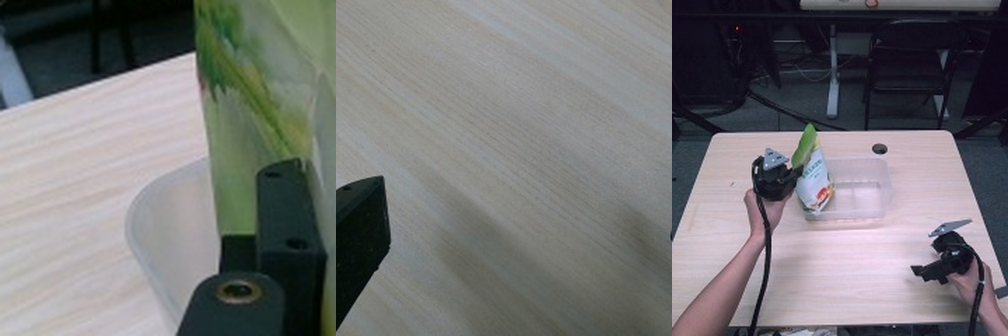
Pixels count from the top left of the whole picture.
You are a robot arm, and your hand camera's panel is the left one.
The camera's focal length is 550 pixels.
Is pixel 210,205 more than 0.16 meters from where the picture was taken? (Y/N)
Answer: Y
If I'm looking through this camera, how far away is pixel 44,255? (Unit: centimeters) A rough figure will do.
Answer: 31 centimeters
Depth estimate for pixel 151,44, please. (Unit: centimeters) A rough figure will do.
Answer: 169 centimeters
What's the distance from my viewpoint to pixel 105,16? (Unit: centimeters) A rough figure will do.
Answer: 175 centimeters
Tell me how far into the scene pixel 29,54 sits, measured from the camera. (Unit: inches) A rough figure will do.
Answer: 68 inches
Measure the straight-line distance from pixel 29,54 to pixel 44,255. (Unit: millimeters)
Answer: 1500 millimeters
